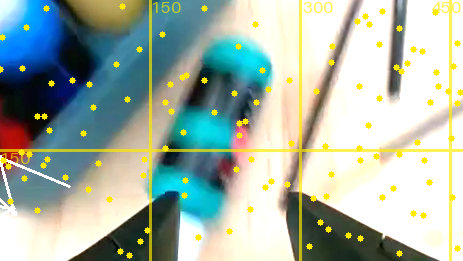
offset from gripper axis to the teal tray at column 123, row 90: Left by 0.04 m, up by 0.03 m.
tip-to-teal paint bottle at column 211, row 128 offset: Left by 0.01 m, up by 0.01 m, forward by 0.04 m.
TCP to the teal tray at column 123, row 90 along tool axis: 0.05 m.
